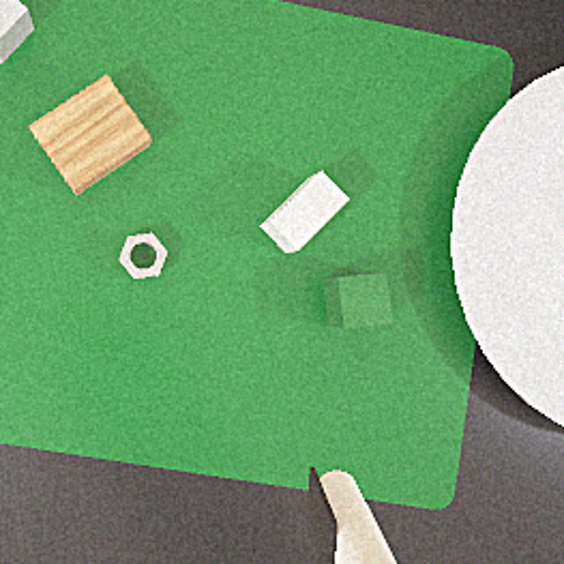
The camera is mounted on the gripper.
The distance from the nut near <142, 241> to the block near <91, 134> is 0.070 meters.
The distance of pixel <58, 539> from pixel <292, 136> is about 0.287 meters.
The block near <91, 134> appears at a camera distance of 0.367 meters.
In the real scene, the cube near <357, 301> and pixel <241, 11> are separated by 0.198 meters, point to point.
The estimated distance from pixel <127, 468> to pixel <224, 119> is 0.225 meters.
